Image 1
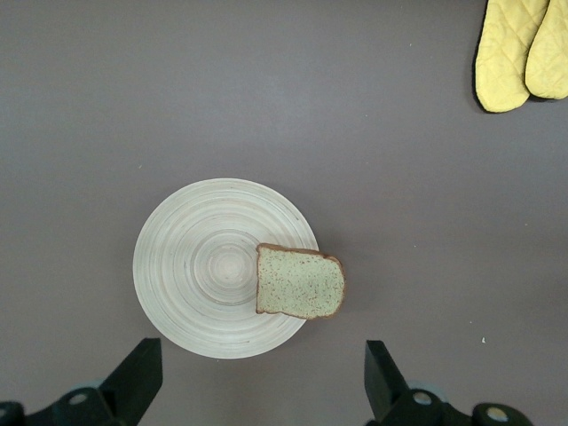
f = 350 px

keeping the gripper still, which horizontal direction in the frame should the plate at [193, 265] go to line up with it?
Right
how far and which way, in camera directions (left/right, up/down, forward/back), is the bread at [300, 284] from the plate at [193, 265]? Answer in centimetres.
Right: 17.4 cm, down: 2.5 cm, back: 2.9 cm
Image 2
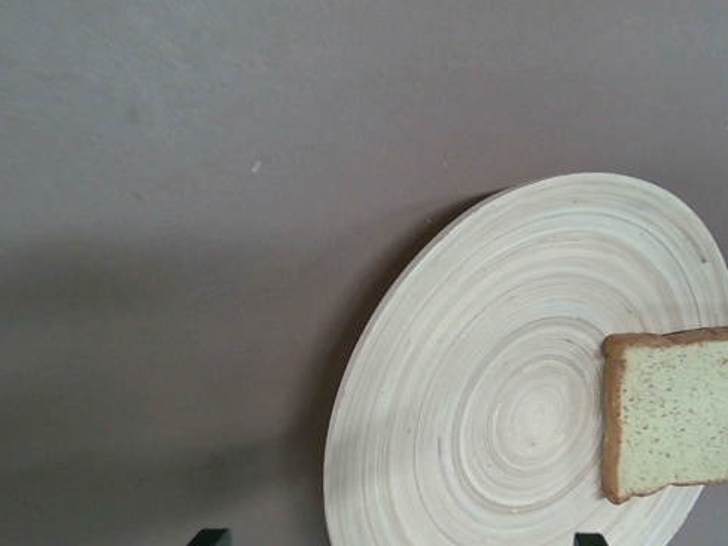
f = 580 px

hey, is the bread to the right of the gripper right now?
Yes
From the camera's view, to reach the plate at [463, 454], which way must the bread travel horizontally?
Left
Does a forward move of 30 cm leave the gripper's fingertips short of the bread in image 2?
No
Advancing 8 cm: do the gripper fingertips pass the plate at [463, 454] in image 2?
No
